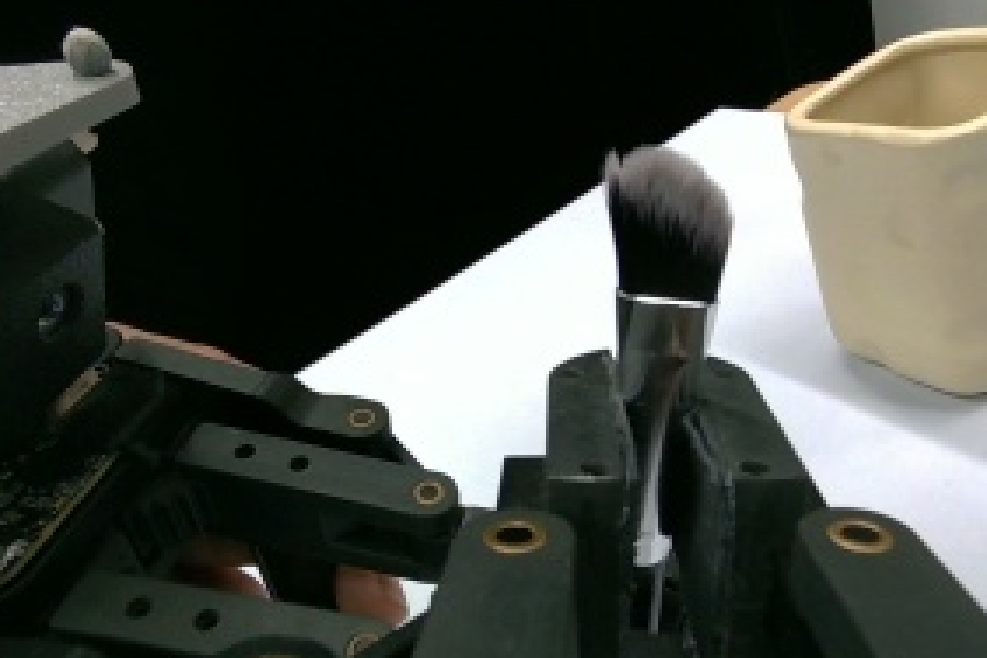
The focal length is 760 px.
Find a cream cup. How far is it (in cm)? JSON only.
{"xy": [960, 197], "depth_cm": 22.5}
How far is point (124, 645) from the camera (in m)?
0.105
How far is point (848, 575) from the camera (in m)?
0.065
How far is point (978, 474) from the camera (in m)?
0.252
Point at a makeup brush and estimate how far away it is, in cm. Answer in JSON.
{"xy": [663, 274], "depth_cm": 8.4}
